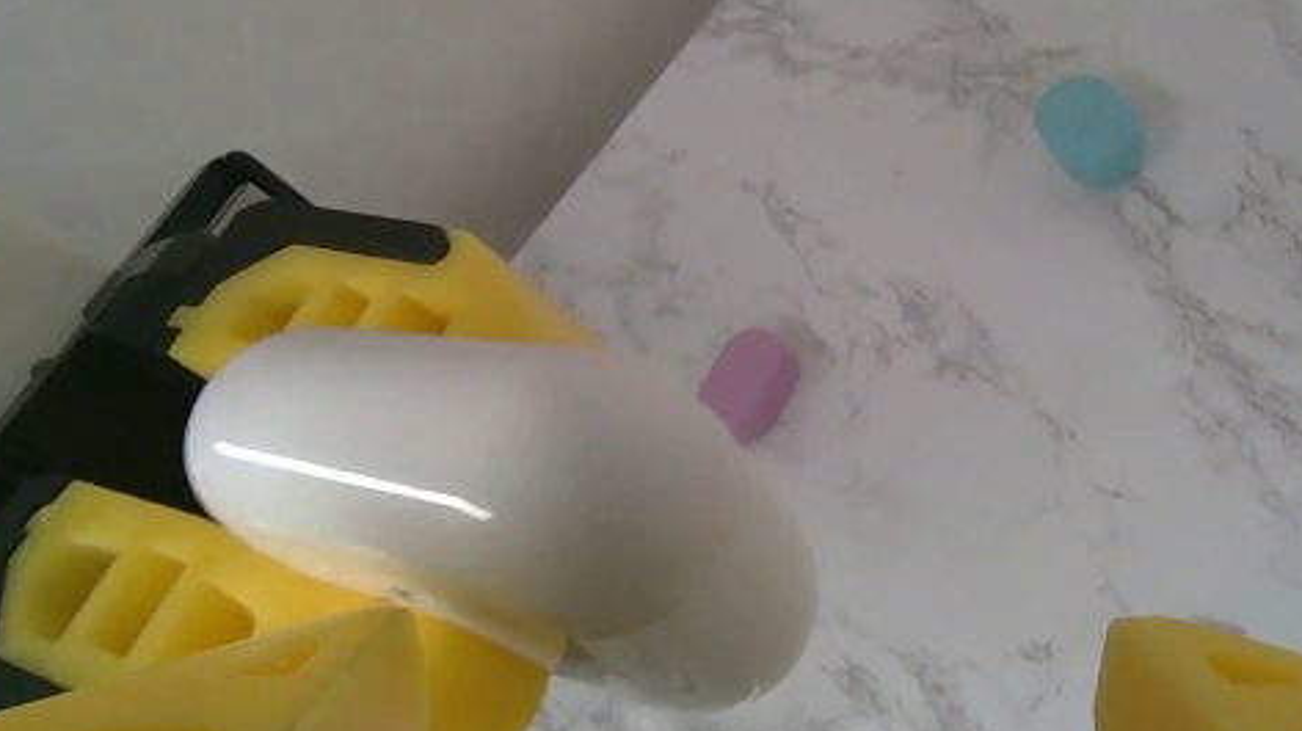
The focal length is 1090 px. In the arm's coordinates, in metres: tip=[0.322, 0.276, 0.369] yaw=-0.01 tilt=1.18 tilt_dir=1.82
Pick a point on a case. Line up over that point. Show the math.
Case: at (495, 514)
Going straight down, the gripper lands at: (760, 659)
Gap right in the image ≈ -0.008 m
Gap up in the image ≈ 0.006 m
Image right, in the arm's axes = (cos(yaw), sin(yaw)) = (cos(-0.01), sin(-0.01)) = (1.000, -0.010)
Image up, in the arm's axes = (-sin(yaw), cos(yaw)) = (0.010, 1.000)
Move = gap right * image right + gap up * image up = -0.008 * (1.000, -0.010) + 0.006 * (0.010, 1.000) = (-0.008, 0.006) m
Target = tip + move = (0.322, 0.276) + (-0.008, 0.006) = (0.314, 0.282) m
Length of the move = sqrt((-0.008)^2 + 0.006^2) = 0.010 m
Lined up before the move (within 0.02 m)? 0.010 < 0.02, so yes
